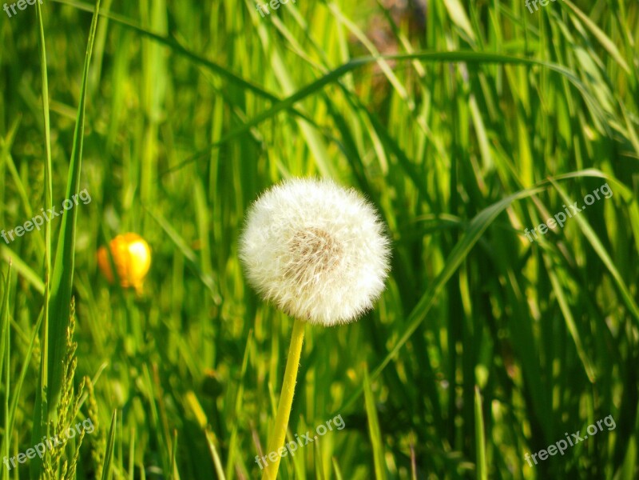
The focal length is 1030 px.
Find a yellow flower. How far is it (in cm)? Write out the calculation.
Location: (126, 260)
Edge pixels: (120, 235), (138, 292)
Size in pixels = √((138 - 120)² + (292 - 235)²) = 60 px
Real size ≈ 2.3 cm
Depth = focal length × real size / size in pixels = 1030 × 2.3 / 60 = 39.5 cm
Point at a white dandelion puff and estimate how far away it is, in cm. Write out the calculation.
Location: (315, 250)
Edge pixels: (254, 204), (377, 297)
Size in pixels = √((377 - 254)² + (297 - 204)²) = 154 px
Real size ≈ 4.3 cm
Depth = focal length × real size / size in pixels = 1030 × 4.3 / 154 = 28.8 cm
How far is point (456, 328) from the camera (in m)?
0.375
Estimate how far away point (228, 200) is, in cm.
45.8
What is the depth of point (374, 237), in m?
0.292
